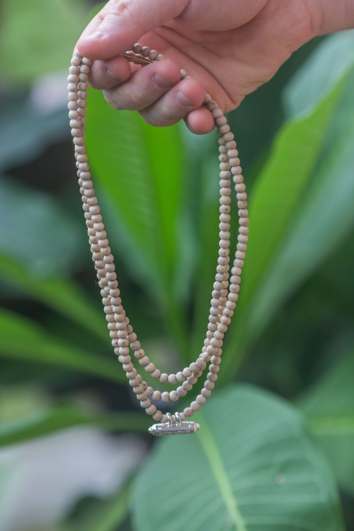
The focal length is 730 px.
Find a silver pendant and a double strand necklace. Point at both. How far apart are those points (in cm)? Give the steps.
Silver pendant: pixel (174, 427), depth ~ 43.6 cm
Double strand necklace: pixel (110, 274), depth ~ 42.0 cm
Offset in the image plane ~ 9.9 cm
Depth offset = 43.6 - 42.0 = 1.6 cm
Total distance = sqrt(offset in the image plane**2 + depth offset**2) = sqrt(9.9**2 + 1.6**2) = 10.0 cm
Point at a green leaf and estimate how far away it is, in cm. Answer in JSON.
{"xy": [139, 196], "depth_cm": 65.2}
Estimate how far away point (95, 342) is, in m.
0.849
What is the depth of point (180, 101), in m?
0.398
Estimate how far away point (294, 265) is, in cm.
67.9
